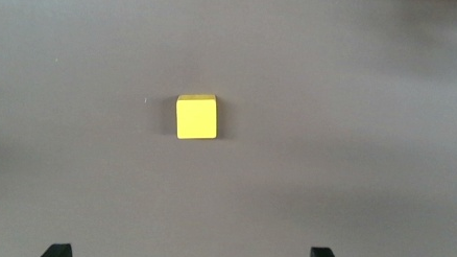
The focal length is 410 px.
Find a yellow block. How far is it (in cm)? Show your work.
Position in the image: (196, 109)
Opposite edges: (176, 116), (216, 116)
Size in the image = 216 - 176 = 40 px
Actual size: about 4.9 cm
Depth = focal length * actual size / size in the image = 410 * 4.9 / 40 = 50.2 cm
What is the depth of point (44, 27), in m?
0.536
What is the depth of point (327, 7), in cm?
53.4
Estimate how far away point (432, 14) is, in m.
0.536
